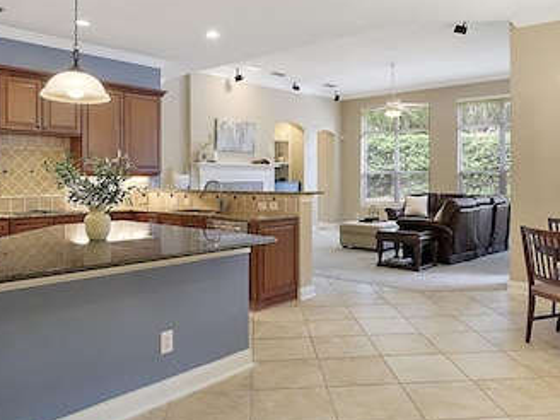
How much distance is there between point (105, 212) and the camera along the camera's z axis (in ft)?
9.86

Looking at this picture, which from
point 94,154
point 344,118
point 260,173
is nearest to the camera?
point 94,154

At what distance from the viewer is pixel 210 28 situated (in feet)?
16.8

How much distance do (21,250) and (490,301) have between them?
418 cm

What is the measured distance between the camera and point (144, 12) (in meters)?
4.67

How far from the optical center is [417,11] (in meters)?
4.53

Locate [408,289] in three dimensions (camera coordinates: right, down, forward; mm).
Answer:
(1451, 876, 5370)

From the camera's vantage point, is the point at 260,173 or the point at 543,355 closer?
the point at 543,355

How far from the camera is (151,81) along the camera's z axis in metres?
6.55

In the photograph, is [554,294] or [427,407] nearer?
[427,407]

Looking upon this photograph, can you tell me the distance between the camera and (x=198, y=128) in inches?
327

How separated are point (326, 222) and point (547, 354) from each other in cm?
814

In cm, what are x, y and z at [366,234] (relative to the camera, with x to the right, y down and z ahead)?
(147, 40, 807)

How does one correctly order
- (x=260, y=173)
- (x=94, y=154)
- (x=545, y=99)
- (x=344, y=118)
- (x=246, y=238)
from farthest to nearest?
(x=344, y=118) > (x=260, y=173) > (x=94, y=154) > (x=545, y=99) > (x=246, y=238)

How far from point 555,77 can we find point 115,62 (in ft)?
16.8

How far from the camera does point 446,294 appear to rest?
16.8 ft

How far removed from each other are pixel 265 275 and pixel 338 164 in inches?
289

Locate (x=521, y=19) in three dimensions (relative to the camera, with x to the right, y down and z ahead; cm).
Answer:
(252, -198, 485)

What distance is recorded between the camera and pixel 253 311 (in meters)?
4.54

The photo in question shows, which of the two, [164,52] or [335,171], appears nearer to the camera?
[164,52]

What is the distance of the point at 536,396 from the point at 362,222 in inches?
225

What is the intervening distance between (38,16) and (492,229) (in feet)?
22.8

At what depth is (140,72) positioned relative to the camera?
6.43 metres
